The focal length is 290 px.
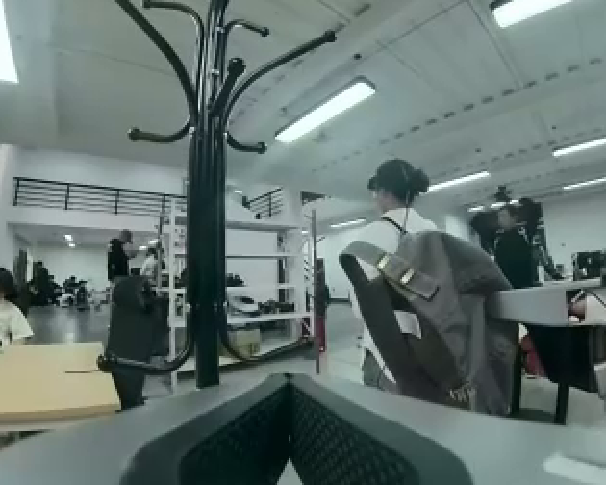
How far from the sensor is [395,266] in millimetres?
243

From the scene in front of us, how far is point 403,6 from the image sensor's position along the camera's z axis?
1.494 metres

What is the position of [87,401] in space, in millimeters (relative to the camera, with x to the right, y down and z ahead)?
(-660, 499, 705)

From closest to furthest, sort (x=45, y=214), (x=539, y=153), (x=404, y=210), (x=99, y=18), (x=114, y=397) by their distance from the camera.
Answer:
(x=114, y=397) → (x=404, y=210) → (x=99, y=18) → (x=539, y=153) → (x=45, y=214)

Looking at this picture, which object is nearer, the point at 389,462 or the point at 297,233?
the point at 389,462

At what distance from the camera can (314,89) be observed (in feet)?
8.447

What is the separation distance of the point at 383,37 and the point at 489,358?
243.7 centimetres

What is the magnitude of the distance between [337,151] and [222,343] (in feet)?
13.030

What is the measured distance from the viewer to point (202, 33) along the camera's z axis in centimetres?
41.0

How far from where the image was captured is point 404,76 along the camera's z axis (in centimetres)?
240.5

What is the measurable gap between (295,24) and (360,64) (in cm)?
72.5

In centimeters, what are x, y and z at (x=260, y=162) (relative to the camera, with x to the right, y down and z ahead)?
(-63.0, -120.1, 422.2)

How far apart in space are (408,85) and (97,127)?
3415 mm

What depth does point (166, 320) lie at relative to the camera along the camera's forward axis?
2655mm

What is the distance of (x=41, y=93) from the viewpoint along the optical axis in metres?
1.829

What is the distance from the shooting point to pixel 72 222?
5129 mm

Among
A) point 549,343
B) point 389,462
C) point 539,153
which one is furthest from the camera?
point 539,153

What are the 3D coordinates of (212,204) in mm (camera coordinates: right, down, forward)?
(-118, -49, 366)

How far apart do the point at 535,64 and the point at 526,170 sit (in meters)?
2.990

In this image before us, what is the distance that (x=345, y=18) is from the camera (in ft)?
5.687

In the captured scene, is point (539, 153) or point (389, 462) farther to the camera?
point (539, 153)

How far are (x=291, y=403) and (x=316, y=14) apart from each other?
2.280 meters
